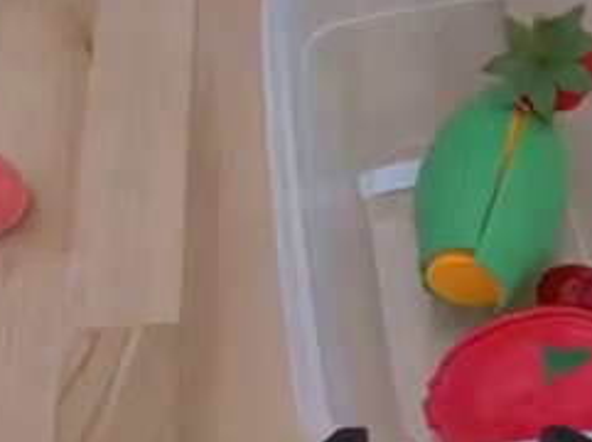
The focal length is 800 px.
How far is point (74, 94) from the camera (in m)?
0.344
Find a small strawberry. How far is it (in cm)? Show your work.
Pixel: (546, 69)
Edges: (535, 20), (552, 117)
Span in the image = sqrt((552 - 535)^2 + (117 - 20)^2) = 98 px
True span ≈ 3.2 cm
Depth = focal length * true span / span in the image = 800 * 3.2 / 98 = 26.1 cm
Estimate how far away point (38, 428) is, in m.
0.292
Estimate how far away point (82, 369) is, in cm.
29.9
